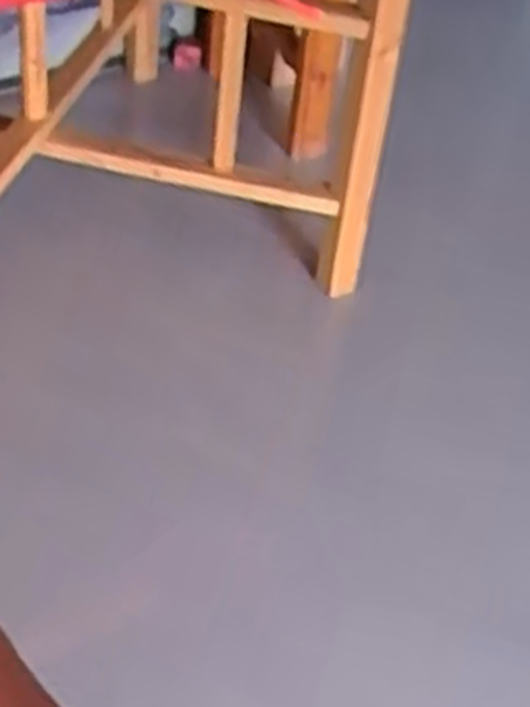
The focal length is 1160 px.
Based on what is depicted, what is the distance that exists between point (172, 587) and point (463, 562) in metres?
0.630

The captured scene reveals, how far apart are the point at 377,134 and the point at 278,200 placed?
0.817 ft

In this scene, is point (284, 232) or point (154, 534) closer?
point (284, 232)

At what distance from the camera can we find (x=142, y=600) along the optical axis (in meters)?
2.464

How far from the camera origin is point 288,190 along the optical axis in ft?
6.833

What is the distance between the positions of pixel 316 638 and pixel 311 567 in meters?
0.137

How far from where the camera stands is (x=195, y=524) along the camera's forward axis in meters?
2.446

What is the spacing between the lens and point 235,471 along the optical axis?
2420 millimetres

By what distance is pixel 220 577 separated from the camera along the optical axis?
2418mm

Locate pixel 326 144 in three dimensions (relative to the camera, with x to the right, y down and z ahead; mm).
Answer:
(125, -426, 2376)

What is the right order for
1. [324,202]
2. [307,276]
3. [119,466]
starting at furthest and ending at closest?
[119,466], [307,276], [324,202]

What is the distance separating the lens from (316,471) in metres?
2.345

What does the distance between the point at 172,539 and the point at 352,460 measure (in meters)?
0.452

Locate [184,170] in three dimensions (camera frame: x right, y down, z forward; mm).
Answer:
(-147, -333, 2105)

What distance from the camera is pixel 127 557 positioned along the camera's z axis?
247.1 centimetres

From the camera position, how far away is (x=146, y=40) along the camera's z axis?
273.6 cm

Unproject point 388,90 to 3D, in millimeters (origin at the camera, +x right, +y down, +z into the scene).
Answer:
(197, -420, 1862)

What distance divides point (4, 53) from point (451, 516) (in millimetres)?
1310

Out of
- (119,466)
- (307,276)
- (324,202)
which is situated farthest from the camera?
(119,466)

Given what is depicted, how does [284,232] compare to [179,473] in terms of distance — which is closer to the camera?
[284,232]

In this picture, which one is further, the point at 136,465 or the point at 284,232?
the point at 136,465

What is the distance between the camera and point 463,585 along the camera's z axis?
220.8cm

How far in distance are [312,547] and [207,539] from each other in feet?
0.761
